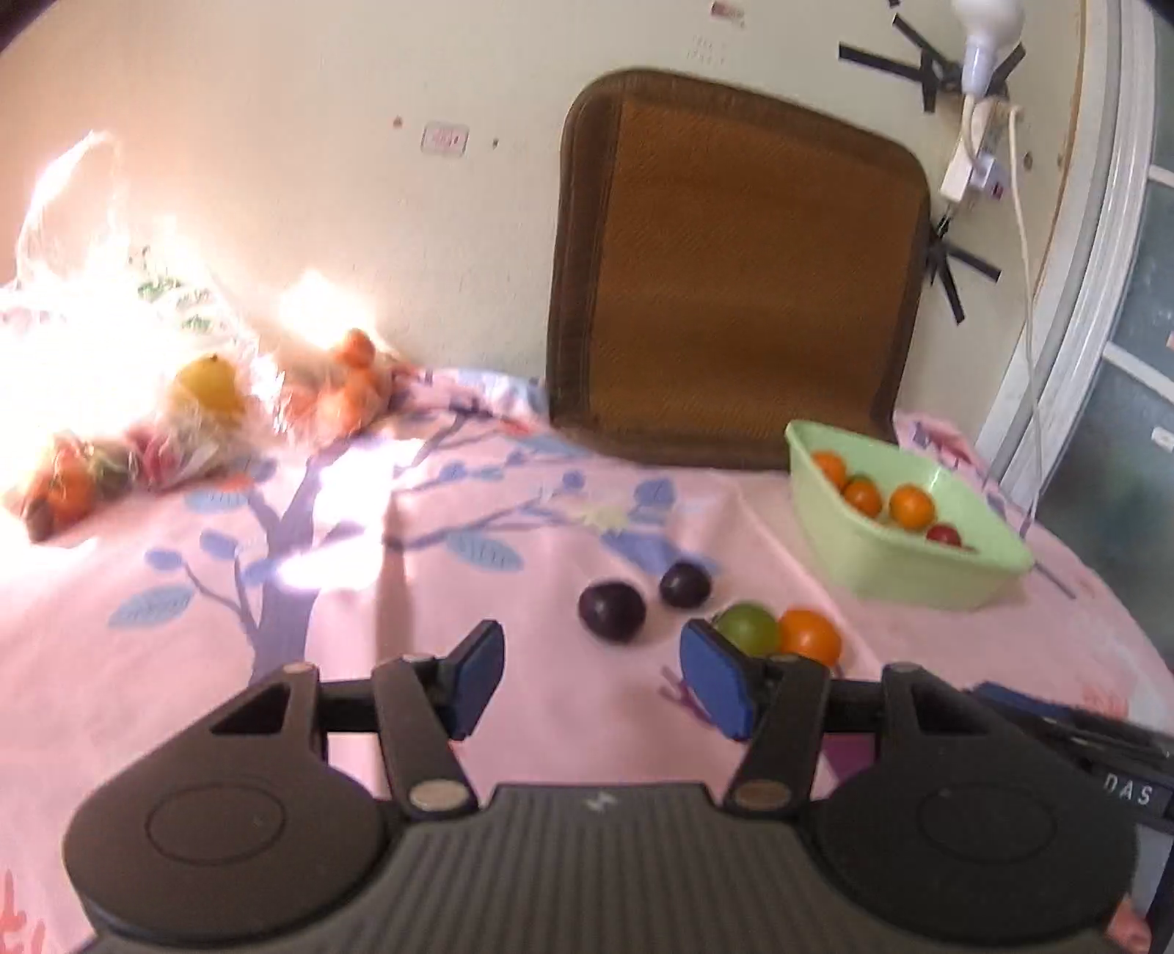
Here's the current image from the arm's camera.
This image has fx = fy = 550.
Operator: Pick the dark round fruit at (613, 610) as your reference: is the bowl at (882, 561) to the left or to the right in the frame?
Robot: right
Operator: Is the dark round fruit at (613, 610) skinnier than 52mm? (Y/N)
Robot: Y
